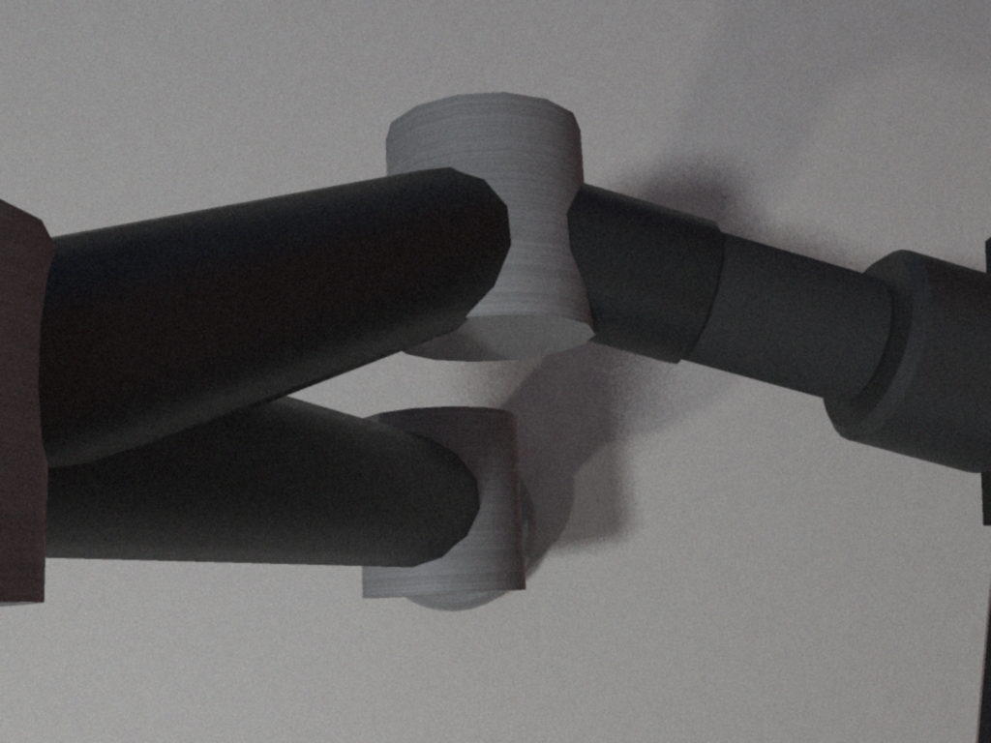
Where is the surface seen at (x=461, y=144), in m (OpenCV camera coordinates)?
(-0.010, -0.068, 0.334)

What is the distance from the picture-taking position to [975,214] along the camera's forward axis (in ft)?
2.039

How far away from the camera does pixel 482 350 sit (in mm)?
368

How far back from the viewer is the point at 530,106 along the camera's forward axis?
0.340 meters

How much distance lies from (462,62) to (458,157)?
1.073 feet

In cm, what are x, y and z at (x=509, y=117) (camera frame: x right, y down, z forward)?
(0.4, -7.6, 33.6)

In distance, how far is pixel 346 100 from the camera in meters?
0.636

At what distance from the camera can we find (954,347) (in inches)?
13.66

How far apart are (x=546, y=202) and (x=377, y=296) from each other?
78 millimetres

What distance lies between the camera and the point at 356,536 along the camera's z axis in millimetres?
338

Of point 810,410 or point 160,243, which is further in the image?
point 810,410

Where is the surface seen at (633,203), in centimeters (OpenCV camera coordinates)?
(4.4, -5.3, 35.4)

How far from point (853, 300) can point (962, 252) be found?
0.986 ft

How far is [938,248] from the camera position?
2.026 ft

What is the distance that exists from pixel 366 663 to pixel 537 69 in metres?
0.341

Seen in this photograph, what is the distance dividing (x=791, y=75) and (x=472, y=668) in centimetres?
37.4

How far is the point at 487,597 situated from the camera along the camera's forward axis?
54.7 cm

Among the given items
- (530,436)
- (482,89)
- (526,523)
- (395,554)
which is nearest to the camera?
(395,554)

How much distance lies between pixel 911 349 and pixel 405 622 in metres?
0.319

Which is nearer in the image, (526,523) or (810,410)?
(526,523)

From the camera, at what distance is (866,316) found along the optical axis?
356 mm

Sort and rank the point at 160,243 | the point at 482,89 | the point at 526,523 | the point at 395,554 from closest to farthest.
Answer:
the point at 160,243 < the point at 395,554 < the point at 526,523 < the point at 482,89

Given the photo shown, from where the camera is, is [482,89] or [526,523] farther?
[482,89]
